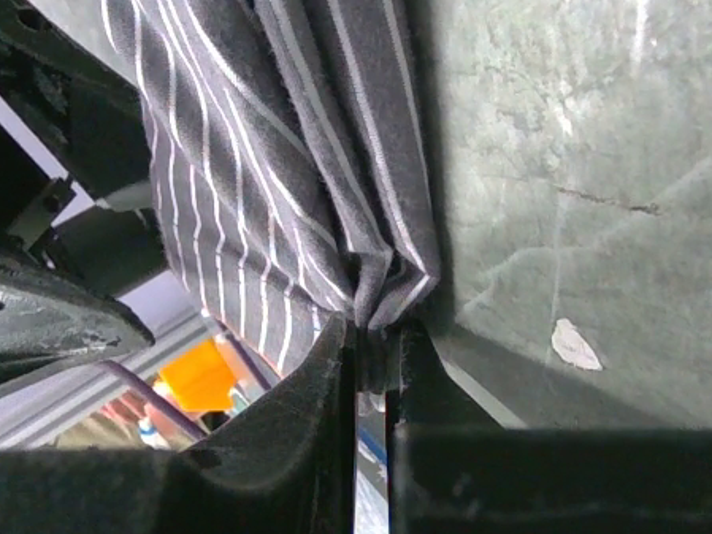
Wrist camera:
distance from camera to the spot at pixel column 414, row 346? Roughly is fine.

12 cm

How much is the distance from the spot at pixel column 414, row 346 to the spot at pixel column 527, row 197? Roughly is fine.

4 cm

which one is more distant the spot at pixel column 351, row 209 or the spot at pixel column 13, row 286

The spot at pixel column 13, row 286

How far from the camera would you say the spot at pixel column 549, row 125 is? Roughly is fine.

8 cm

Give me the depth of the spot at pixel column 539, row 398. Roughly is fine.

12 cm

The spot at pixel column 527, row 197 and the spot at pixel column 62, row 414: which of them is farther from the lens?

The spot at pixel column 62, row 414

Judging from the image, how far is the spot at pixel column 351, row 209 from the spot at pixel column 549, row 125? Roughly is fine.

4 cm

